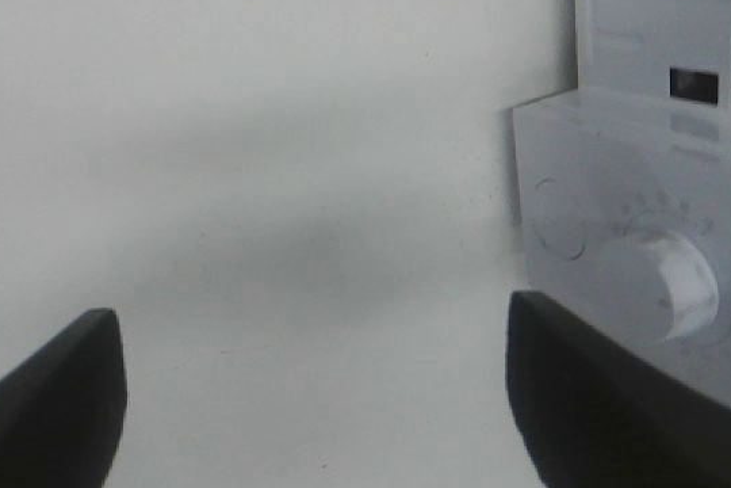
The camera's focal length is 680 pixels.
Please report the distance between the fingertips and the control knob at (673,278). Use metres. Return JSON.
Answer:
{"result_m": 0.151}
